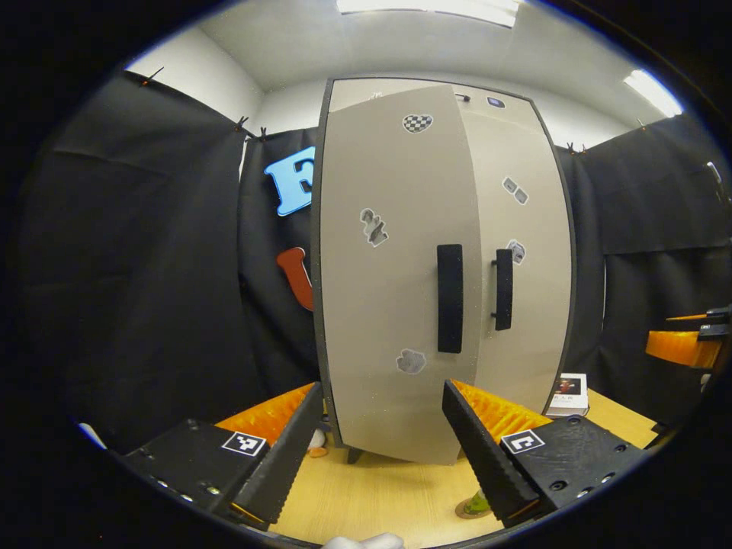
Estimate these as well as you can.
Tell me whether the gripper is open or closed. The gripper is open.
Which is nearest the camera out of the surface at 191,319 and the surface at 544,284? the surface at 544,284
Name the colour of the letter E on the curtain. The letter E is light blue.
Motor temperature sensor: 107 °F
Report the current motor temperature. The motor temperature is 107 °F.
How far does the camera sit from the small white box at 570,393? 46.3 centimeters
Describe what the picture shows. A gripper with two black and orange fingers faces a beige two-door cabinet with dark handles and grey stickers, surrounded by black curtains with a blue letter and a red letter on the left.
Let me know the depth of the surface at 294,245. 97.3 centimeters
